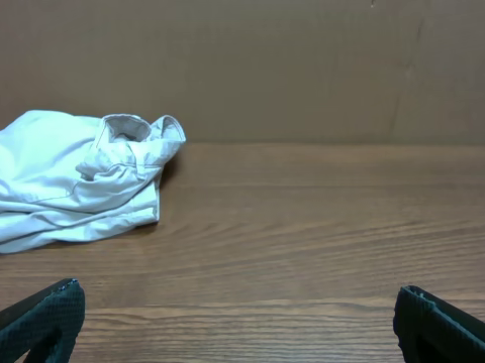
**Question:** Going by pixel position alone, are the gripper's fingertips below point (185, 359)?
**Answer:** No.

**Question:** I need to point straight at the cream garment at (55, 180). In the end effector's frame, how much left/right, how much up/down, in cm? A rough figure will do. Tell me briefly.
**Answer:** Go 22 cm left and 9 cm down.

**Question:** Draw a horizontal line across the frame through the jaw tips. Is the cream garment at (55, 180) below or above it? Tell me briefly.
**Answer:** In the frame, the cream garment at (55, 180) is above the jaw tips.

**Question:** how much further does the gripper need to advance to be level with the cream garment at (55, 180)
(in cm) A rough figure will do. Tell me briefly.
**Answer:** That'd be 27 cm.

